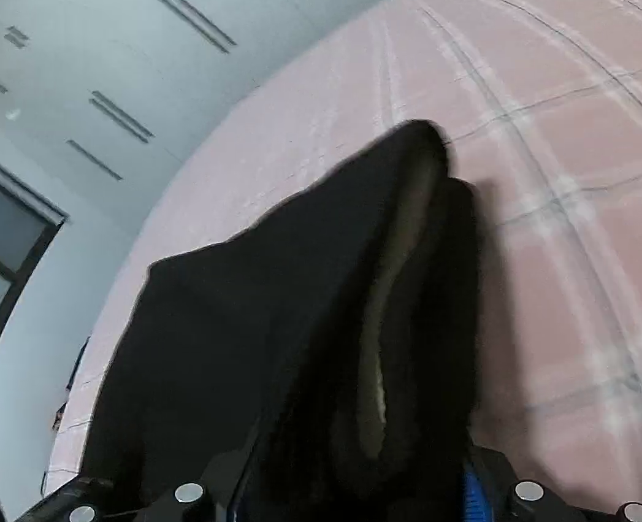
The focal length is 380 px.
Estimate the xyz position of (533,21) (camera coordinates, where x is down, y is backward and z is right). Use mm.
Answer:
(-277, -310, 216)

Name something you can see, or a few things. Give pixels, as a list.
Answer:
- pants [248,342]

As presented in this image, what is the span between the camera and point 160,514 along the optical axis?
63mm

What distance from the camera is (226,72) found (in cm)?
180.9

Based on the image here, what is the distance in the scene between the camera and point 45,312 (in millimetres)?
1902

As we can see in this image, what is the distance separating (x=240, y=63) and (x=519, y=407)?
2.039 metres

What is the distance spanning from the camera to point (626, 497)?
0.256 feet

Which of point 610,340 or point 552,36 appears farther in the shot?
point 552,36

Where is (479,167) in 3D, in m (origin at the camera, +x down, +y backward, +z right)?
(-0.067, -0.241, 0.106)

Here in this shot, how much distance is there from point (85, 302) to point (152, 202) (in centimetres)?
80.4

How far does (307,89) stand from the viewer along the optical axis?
0.700 meters

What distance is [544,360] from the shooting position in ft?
0.451

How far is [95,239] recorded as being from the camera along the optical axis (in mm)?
2376

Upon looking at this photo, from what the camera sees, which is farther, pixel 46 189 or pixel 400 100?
pixel 46 189

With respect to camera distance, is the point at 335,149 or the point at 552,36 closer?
the point at 552,36

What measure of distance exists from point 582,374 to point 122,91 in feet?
7.881

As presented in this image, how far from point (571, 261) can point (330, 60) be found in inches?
29.91

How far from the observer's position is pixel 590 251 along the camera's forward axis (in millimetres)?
152
